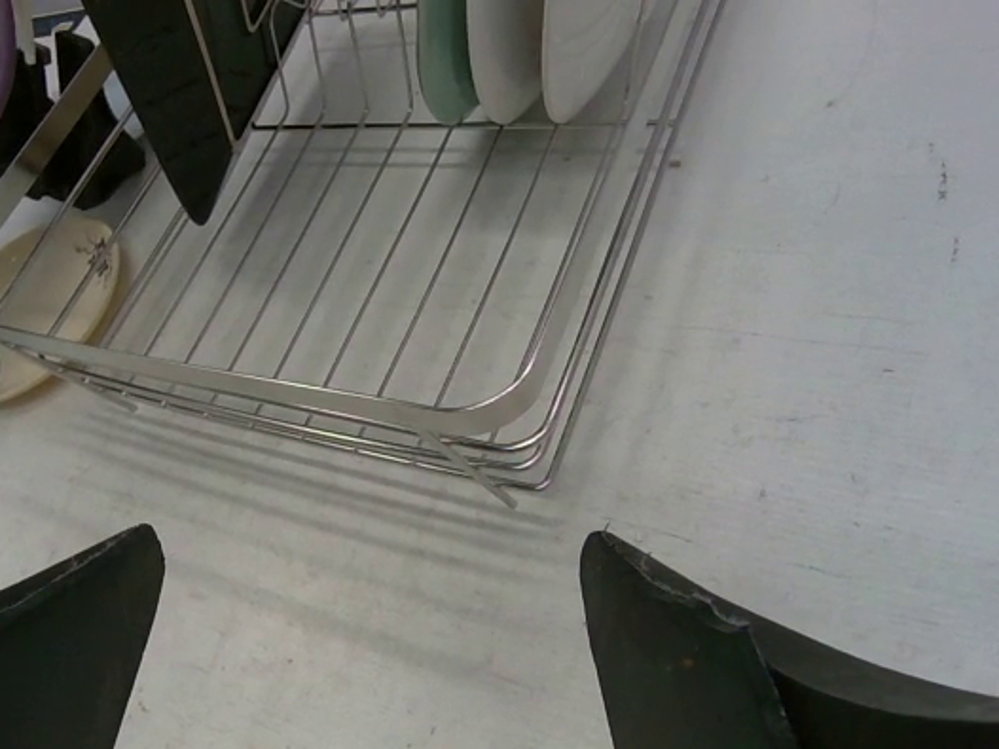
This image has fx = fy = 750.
By how much should the gripper move forward to bring its tips level with the white plate seen at (499, 90)? [centimeters] Roughly is fine.

26cm

Fingertips: closer than 12cm to the dish rack seen at (397, 289)?

no

Tell me the sideways distance I'd have to cover to line up with the white plate seen at (499, 90). [centimeters] Roughly is fine.

5cm to the right

